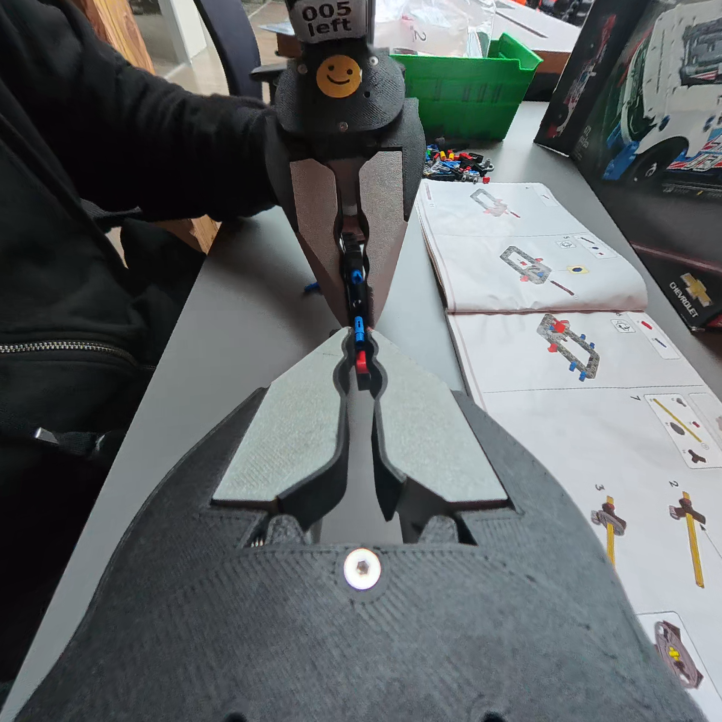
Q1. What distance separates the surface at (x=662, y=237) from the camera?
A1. 320 mm

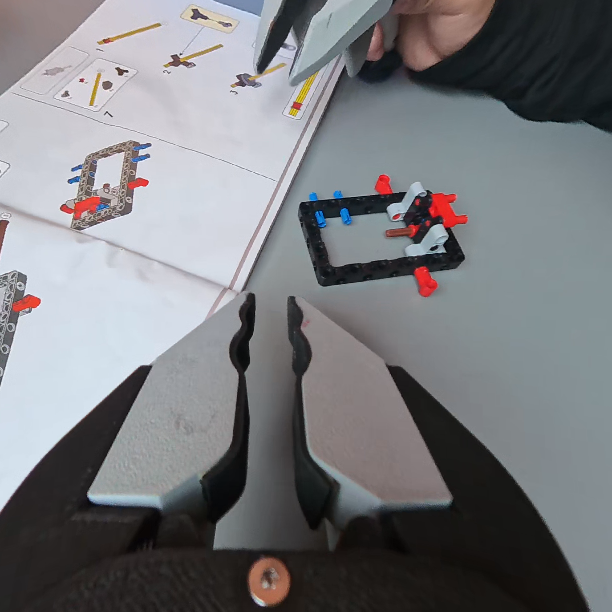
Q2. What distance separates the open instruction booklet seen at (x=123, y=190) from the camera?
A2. 203 mm

